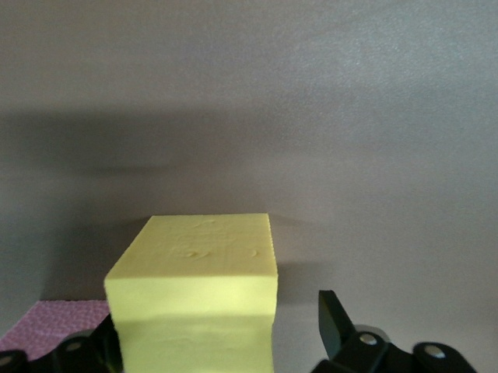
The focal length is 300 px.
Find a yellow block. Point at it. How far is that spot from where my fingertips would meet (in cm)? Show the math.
Where the fingertips would meet: at (230, 297), depth ≈ 16.4 cm
Yellow block: at (191, 289), depth ≈ 10.4 cm
Forward = object depth − fingertip depth = 10.4 − 16.4 = -6.0 cm
Right of the fingertips ≈ -1.0 cm
Down from the fingertips ≈ -2.4 cm
Distance = √(forward² + right² + down²) = √((-6.0)² + (-1.0)² + (-2.4)²) = 6.5 cm
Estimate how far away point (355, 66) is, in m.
0.141
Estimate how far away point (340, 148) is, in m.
0.152
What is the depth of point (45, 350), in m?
0.141
